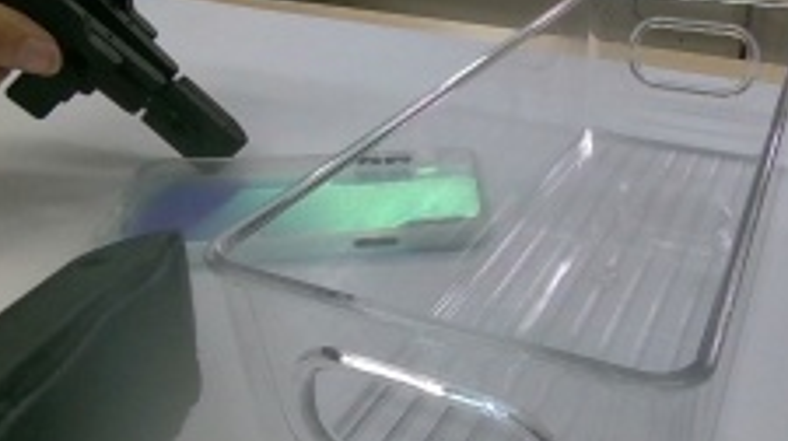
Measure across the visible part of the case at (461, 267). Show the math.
True span: about 9.8 cm
Endpoints: (255, 219), (735, 333)
Span in pixels = sqrt((735 - 255)^2 + (333 - 219)^2) = 493 px
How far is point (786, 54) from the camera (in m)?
0.320
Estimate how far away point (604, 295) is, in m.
0.260
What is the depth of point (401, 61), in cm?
47.3
